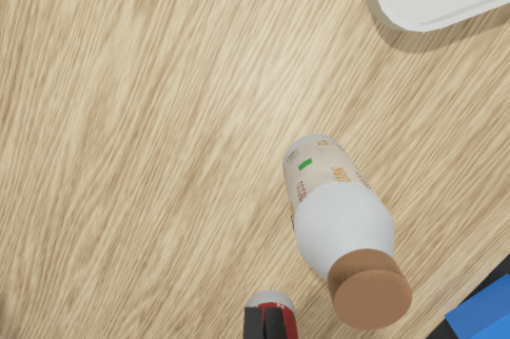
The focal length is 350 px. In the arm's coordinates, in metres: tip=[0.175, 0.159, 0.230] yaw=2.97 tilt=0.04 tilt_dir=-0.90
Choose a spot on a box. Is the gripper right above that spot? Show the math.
Box: at (503, 323)
Going straight down, the gripper lands at: (258, 175)
Offset right in the picture ≈ 0.205 m
Offset up in the picture ≈ -0.110 m
Picture right, in the arm's axes = (cos(yaw), sin(yaw)) = (cos(2.97), sin(2.97)) = (-0.985, 0.171)
Picture up, in the arm's axes = (-sin(yaw), cos(yaw)) = (-0.171, -0.985)
Move = offset right × picture right + offset up × picture up = 0.205 × (-0.985, 0.171) + (-0.110) × (-0.171, -0.985) = (-0.183, 0.143) m
Target = tip + move = (0.175, 0.159) + (-0.183, 0.143) = (-0.008, 0.302) m
Distance to move = √((-0.183)² + 0.143²) = 0.232 m
Lined up (within 0.02 m)? 0.232 ≥ 0.02, so no
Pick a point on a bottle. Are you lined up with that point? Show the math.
Bottle: at (345, 233)
Going straight down, the gripper lands at: (258, 175)
Offset right in the picture ≈ 0.035 m
Offset up in the picture ≈ 0.026 m (measured parallel to the ground, though from here the point appears below the landing spot)
Picture right, in the arm's axes = (cos(yaw), sin(yaw)) = (cos(2.97), sin(2.97)) = (-0.985, 0.171)
Picture up, in the arm's axes = (-sin(yaw), cos(yaw)) = (-0.171, -0.985)
Move = offset right × picture right + offset up × picture up = 0.035 × (-0.985, 0.171) + 0.026 × (-0.171, -0.985) = (-0.039, -0.020) m
Target = tip + move = (0.175, 0.159) + (-0.039, -0.020) = (0.136, 0.139) m
Distance to move = √((-0.039)² + (-0.020)²) = 0.044 m
Lined up (within 0.02 m)? 0.044 ≥ 0.02, so no
